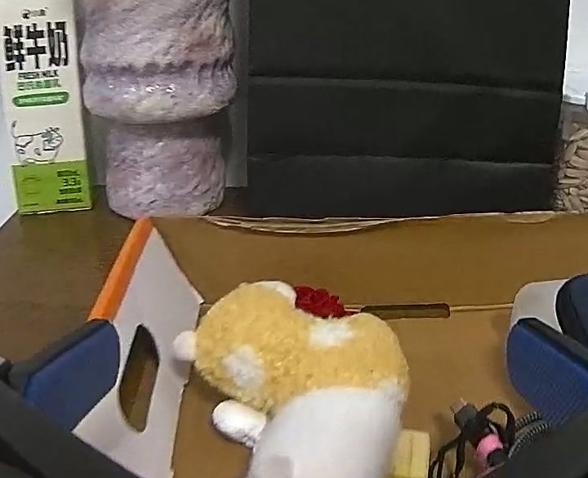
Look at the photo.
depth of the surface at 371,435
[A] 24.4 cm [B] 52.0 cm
A

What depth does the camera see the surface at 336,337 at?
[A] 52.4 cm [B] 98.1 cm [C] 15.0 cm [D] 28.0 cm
D

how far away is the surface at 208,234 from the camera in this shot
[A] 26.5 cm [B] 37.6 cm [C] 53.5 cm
B

